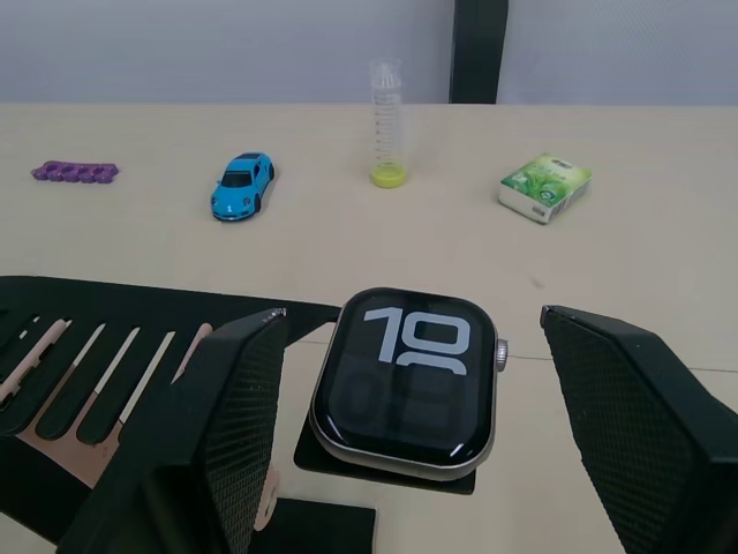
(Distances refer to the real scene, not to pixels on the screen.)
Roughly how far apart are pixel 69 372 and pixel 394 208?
35.2 centimetres

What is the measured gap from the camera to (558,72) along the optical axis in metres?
0.724

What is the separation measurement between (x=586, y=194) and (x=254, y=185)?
1.090ft

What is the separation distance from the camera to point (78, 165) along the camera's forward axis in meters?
0.531

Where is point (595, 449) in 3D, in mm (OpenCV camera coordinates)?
(42, 32, 83)

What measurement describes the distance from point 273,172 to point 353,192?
0.328 feet

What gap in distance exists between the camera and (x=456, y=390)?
0.298 feet

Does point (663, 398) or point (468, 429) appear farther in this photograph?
point (468, 429)

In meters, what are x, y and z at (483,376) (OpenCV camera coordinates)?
(0.024, 0.021, 0.093)

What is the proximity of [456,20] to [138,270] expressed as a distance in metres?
0.579

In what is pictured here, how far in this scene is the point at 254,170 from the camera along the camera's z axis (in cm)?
47.2

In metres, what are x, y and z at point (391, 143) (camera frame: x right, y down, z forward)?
(0.024, -0.129, 0.451)

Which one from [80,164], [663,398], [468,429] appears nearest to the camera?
[663,398]

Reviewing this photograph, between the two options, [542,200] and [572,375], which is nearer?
[572,375]

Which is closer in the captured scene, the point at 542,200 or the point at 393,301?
the point at 393,301

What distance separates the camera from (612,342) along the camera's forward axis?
0.252 feet

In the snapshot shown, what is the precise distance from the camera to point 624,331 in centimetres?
7.9

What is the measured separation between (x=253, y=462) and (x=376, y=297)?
0.152 ft

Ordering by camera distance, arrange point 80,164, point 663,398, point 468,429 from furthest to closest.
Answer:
point 80,164 > point 468,429 > point 663,398

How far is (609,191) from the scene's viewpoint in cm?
45.6

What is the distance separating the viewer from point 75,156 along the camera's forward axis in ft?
1.851

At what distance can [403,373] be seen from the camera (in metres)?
0.094

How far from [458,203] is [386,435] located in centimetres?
39.0
